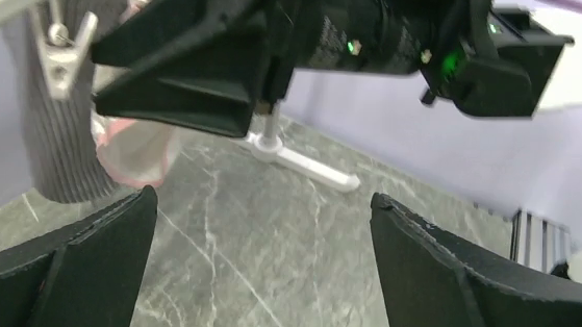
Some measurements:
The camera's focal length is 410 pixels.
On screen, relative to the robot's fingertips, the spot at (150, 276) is lower.
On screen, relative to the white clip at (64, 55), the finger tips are lower.
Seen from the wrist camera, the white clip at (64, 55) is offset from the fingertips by 116 mm left.
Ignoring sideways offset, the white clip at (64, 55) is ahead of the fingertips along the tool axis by 103 mm.
